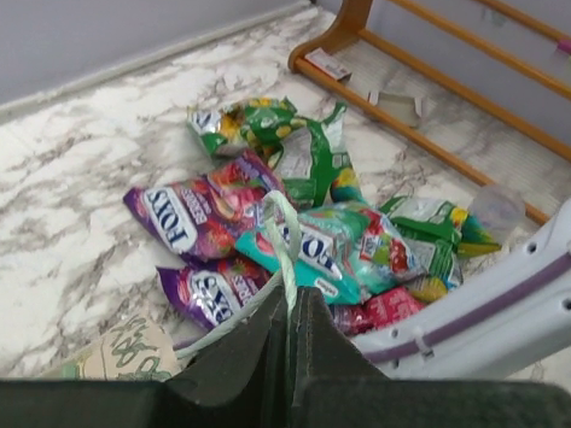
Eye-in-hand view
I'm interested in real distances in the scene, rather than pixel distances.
1. Could you work out the distance between the point at x=260, y=64 and the point at x=45, y=283? Tell me briefly.
I get 45.9 cm.
2. So how far away from us is the point at x=13, y=165 in this picture? Tell me briefly.
54.1 cm or so.
3. depth of the point at x=99, y=110
Tell me briefly.
Roughly 62.4 cm from the viewpoint.
4. Depth of the point at x=260, y=64 from the viewer? Tell me briefly.
The depth is 74.8 cm.
5. How far away does the point at x=45, y=283 sit from the point where this was shot? Tell me briefly.
It's about 44.9 cm away.
6. Tell me if the point at x=157, y=9 is nearer to the camera than 30 cm. True or false?
False
7. Which is farther out, the point at x=60, y=159 or the point at x=325, y=311? Tell me briefly.
My answer is the point at x=60, y=159.
